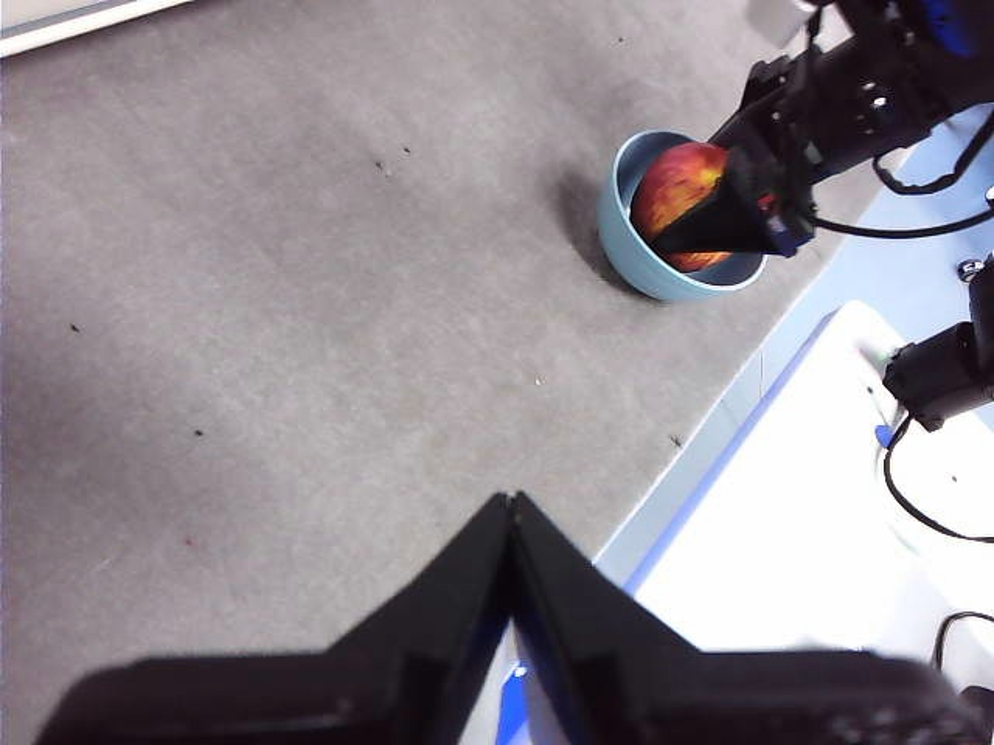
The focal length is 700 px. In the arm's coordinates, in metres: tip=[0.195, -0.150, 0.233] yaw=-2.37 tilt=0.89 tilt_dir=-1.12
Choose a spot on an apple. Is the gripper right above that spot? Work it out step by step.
Apple: pixel (681, 177)
Going straight down, the gripper lands at: (320, 660)
Offset right in the picture ≈ 0.167 m
Offset up in the picture ≈ 0.265 m
Picture right, in the arm's axes = (cos(yaw), sin(yaw)) = (cos(-2.37), sin(-2.37)) = (-0.717, -0.697)
Picture up, in the arm's axes = (-sin(yaw), cos(yaw)) = (0.697, -0.717)
Move = offset right × picture right + offset up × picture up = 0.167 × (-0.717, -0.697) + 0.265 × (0.697, -0.717) = (0.065, -0.306) m
Target = tip + move = (0.195, -0.150) + (0.065, -0.306) = (0.260, -0.456) m
Distance to move = √(0.065² + (-0.306)²) = 0.313 m
Lined up (within 0.02 m)? 0.313 ≥ 0.02, so no
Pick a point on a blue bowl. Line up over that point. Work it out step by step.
Blue bowl: pixel (643, 270)
Going straight down, the gripper lands at: (320, 660)
Offset right in the picture ≈ 0.164 m
Offset up in the picture ≈ 0.226 m
Picture right, in the arm's axes = (cos(yaw), sin(yaw)) = (cos(-2.37), sin(-2.37)) = (-0.717, -0.697)
Picture up, in the arm's axes = (-sin(yaw), cos(yaw)) = (0.697, -0.717)
Move = offset right × picture right + offset up × picture up = 0.164 × (-0.717, -0.697) + 0.226 × (0.697, -0.717) = (0.040, -0.276) m
Target = tip + move = (0.195, -0.150) + (0.040, -0.276) = (0.235, -0.426) m
Distance to move = √(0.040² + (-0.276)²) = 0.279 m
Lined up already (within 0.02 m)? 0.279 ≥ 0.02, so no
